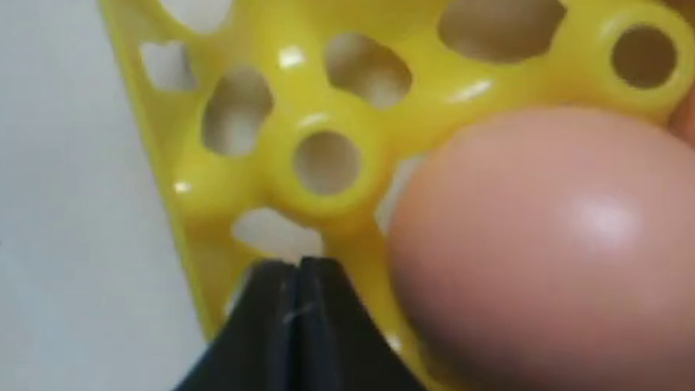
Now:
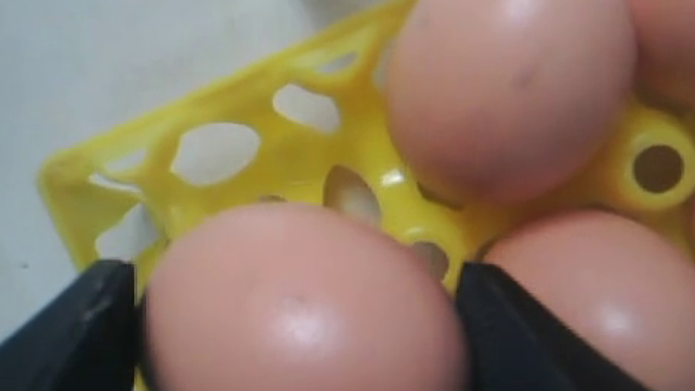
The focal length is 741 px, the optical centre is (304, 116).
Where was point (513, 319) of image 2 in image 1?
on the gripper
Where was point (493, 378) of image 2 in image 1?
on the gripper
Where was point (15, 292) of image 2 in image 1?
out of view
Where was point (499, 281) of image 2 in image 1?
on the gripper
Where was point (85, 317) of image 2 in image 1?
on the gripper
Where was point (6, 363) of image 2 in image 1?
on the gripper
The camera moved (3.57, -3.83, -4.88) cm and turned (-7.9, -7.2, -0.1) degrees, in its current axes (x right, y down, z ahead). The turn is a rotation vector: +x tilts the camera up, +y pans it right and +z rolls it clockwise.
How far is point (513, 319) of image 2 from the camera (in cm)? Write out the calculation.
Match in image 1: it moves with the camera, so can't triangulate
Depth by eye: about 9.7 cm
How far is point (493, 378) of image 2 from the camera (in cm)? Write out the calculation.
Match in image 1: it moves with the camera, so can't triangulate
Depth by eye: about 10.2 cm
